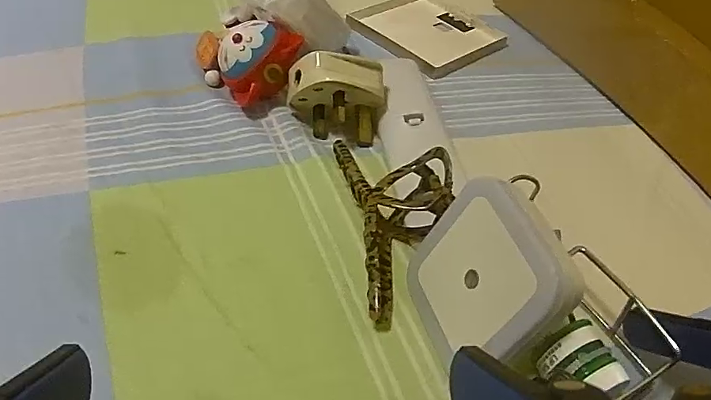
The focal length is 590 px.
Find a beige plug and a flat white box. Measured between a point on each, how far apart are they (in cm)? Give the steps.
Beige plug: at (334, 85), depth: about 29.6 cm
Flat white box: at (426, 30), depth: about 40.2 cm
Offset across the image: about 10.3 cm
Depth offset = 40.2 - 29.6 = 10.6 cm
Total distance = sqrt(offset across the image^2 + depth offset^2) = sqrt(10.3^2 + 10.6^2) = 14.8 cm
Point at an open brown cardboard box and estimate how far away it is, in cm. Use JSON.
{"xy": [683, 77], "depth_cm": 28.8}
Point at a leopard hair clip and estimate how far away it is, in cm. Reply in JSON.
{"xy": [390, 212], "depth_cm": 27.9}
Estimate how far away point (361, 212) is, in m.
0.278
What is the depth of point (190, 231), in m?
0.265
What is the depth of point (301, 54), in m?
0.322
